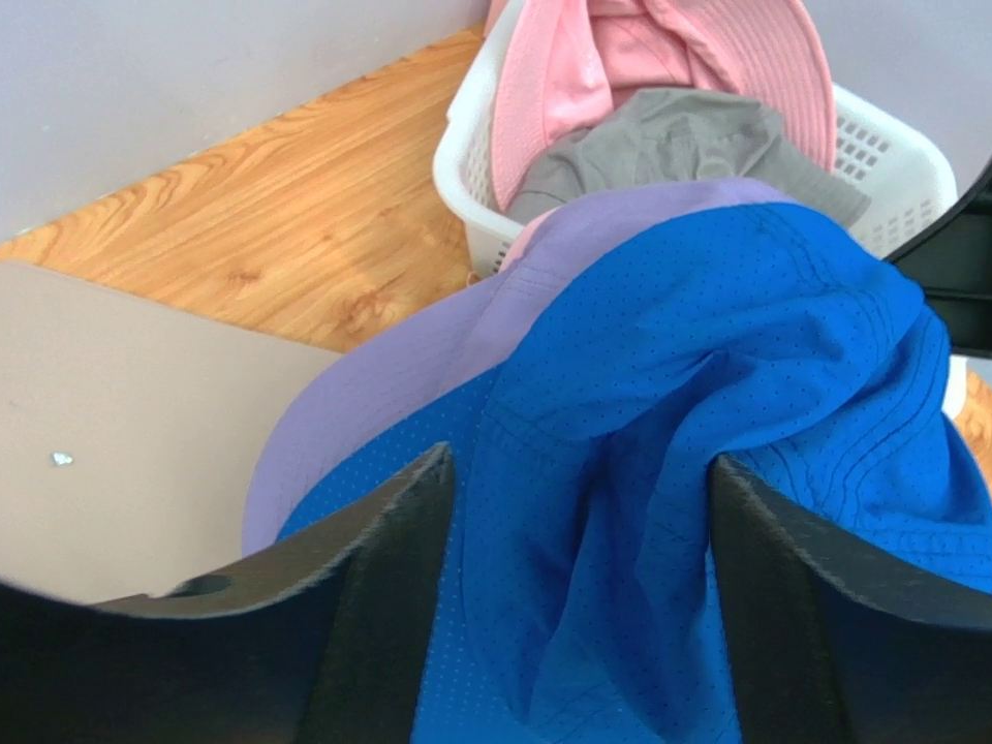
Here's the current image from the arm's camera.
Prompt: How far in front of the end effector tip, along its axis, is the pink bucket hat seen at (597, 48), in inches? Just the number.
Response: 15.9

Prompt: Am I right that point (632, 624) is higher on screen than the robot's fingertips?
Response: No.

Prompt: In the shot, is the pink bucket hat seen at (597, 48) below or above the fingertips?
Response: Above.

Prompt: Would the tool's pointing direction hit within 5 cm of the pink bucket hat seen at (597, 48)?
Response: No.

